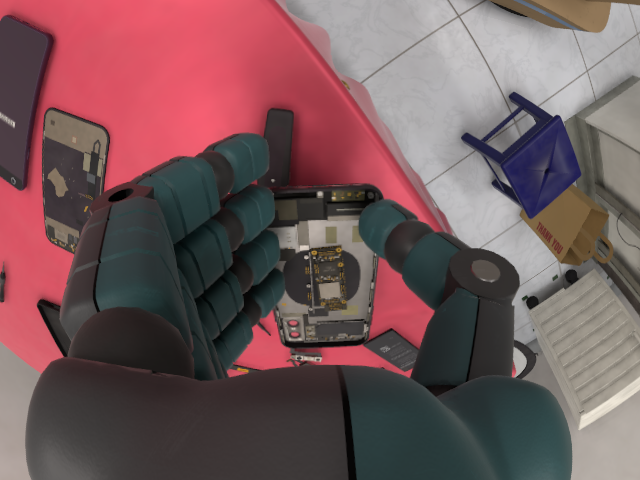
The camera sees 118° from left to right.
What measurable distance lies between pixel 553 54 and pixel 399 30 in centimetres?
55.5

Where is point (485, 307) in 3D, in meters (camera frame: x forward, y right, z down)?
(0.094, 0.057, 0.023)

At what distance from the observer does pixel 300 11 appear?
67.4 cm

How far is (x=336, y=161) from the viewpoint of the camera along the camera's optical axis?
212mm

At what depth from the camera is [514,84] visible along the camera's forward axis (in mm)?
774

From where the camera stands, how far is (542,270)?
1.250 meters

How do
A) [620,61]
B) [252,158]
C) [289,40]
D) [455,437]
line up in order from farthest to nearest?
[620,61] → [289,40] → [252,158] → [455,437]

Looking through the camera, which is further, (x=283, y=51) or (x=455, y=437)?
(x=283, y=51)

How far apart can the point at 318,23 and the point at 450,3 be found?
38.5 cm

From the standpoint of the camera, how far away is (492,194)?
101.1 centimetres

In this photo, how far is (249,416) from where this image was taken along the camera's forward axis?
28 millimetres

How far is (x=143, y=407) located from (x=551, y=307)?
1.657 m

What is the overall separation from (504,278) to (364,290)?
0.127m

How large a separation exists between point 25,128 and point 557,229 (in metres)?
1.258

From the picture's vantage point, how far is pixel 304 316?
240 millimetres

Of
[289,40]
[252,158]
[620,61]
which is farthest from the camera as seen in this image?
[620,61]

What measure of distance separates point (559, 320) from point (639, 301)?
1.376 feet

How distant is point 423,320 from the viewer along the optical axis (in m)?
0.316

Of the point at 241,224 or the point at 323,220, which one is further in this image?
the point at 323,220

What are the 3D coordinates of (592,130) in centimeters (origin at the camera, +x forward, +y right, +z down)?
(77.0, 98.5, -39.6)

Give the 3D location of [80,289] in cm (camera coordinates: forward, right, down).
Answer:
(5.0, -4.9, 1.0)

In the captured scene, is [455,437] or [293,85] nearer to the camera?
[455,437]

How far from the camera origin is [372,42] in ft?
2.388
